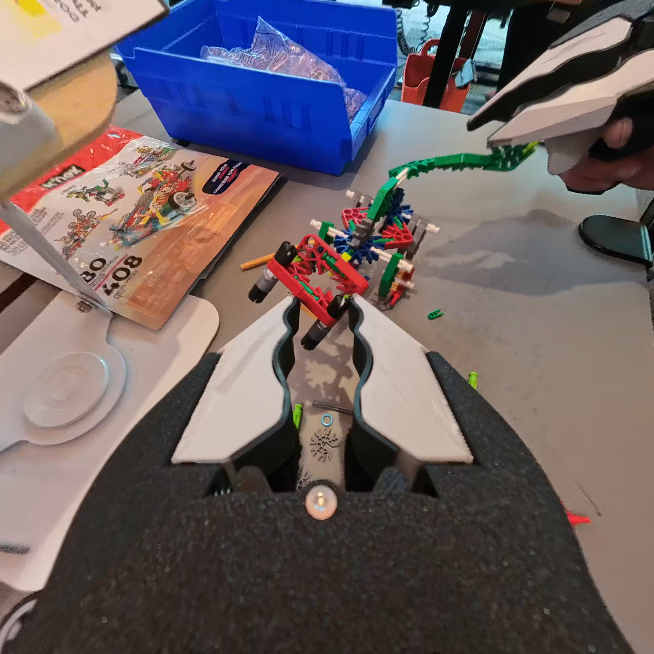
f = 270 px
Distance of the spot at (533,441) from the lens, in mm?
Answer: It's 212 mm away.
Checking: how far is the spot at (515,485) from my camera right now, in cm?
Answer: 5.7 cm or so.
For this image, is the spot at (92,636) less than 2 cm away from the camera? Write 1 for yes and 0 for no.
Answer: 0
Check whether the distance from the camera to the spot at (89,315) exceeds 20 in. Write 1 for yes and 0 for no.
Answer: 0
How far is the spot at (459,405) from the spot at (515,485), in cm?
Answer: Close to 2.1 cm.
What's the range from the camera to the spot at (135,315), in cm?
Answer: Around 25.4 cm.
